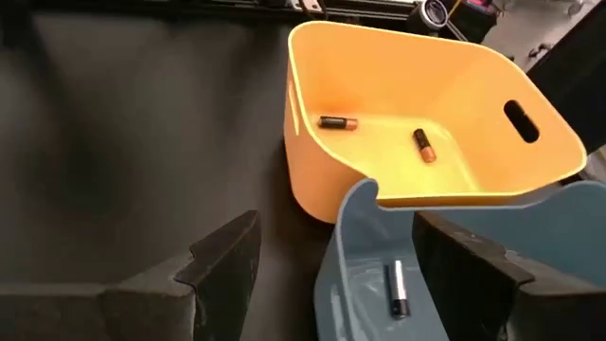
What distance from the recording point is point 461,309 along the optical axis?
0.078m

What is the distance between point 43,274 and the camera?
0.234m

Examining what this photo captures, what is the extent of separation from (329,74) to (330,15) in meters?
0.242

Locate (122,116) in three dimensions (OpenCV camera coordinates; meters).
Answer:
(-0.200, -0.060, 0.334)

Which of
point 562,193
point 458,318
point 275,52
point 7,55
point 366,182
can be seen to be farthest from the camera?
point 275,52

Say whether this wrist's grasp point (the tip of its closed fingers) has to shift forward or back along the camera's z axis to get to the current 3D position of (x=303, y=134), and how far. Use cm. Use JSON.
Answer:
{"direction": "forward", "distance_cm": 12.4}

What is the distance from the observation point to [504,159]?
0.363 m

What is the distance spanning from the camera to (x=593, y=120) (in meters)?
1.197

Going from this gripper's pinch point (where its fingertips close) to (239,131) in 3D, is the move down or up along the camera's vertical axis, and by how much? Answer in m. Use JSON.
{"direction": "up", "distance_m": 0.067}

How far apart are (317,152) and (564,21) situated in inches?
189.79

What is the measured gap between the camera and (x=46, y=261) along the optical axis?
0.240 m

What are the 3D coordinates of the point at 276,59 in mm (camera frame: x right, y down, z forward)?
(-44, -168, 459)

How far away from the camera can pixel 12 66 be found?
1.113 feet

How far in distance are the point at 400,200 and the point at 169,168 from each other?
0.226m

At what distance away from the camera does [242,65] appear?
0.431 metres

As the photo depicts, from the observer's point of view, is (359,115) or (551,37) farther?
(551,37)

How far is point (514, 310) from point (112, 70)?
0.440 m

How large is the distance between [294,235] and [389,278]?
10.0 centimetres

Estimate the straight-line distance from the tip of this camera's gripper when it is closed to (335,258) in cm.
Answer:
7.5

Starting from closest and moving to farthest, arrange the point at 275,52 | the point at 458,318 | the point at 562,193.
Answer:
the point at 458,318
the point at 562,193
the point at 275,52

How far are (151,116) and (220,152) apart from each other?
0.296 ft

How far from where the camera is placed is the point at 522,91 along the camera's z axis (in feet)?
1.143

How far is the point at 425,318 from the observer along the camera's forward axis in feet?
0.916

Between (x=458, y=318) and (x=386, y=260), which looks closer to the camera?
(x=458, y=318)

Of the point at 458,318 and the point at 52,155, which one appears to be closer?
the point at 458,318

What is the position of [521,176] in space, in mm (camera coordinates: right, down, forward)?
(240, 5, 339)

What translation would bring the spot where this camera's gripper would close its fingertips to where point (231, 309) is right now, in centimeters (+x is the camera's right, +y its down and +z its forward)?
(-2.9, 1.6, -3.1)
